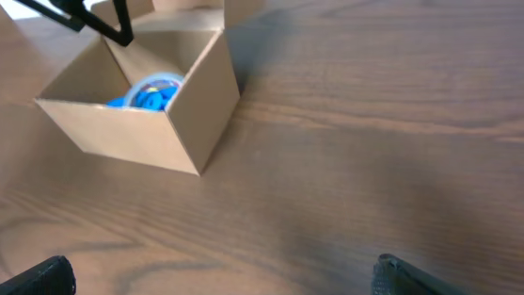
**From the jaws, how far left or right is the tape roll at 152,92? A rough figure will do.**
9 centimeters left, approximately.

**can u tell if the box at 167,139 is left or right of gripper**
Hmm, left.

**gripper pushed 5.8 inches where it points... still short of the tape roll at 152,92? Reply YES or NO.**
YES

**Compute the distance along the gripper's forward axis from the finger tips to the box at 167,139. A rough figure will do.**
About 22 centimeters along the axis.

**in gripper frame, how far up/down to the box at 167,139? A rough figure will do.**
Move the gripper 3 centimeters down.

